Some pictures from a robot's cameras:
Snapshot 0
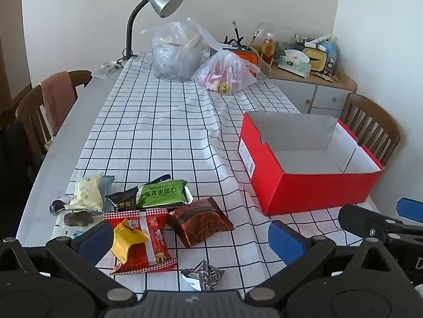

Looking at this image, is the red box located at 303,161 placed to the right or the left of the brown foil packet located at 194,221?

right

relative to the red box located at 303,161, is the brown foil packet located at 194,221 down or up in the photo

down

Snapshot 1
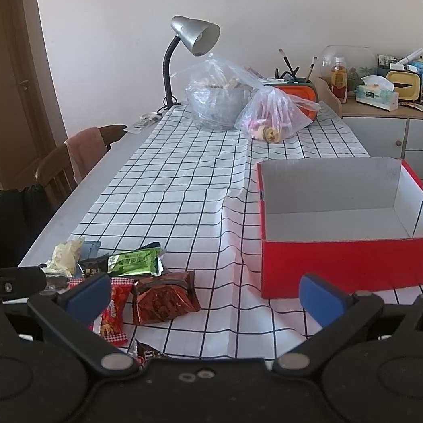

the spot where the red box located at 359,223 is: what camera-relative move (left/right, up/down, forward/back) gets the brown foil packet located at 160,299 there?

right 33.6 centimeters / up 8.8 centimeters / forward 12.8 centimeters

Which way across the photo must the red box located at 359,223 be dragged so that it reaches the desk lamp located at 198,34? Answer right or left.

left

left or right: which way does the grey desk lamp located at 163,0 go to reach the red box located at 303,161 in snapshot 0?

right

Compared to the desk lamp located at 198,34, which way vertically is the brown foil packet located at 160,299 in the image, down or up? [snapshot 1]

down

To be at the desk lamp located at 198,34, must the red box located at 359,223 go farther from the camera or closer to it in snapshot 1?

farther

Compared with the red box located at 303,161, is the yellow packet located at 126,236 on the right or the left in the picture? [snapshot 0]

left

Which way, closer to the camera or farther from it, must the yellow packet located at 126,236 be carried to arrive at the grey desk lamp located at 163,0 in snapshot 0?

farther

